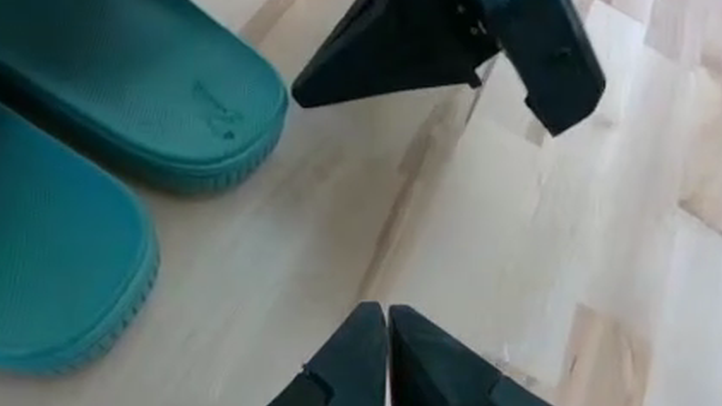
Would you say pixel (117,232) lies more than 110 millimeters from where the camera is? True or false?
True

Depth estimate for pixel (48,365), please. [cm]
18.0 centimeters

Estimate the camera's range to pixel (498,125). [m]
0.317 meters

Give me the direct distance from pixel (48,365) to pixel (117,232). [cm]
5.1 centimeters

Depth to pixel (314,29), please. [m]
0.312 meters

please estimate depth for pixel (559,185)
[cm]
30.9 centimeters

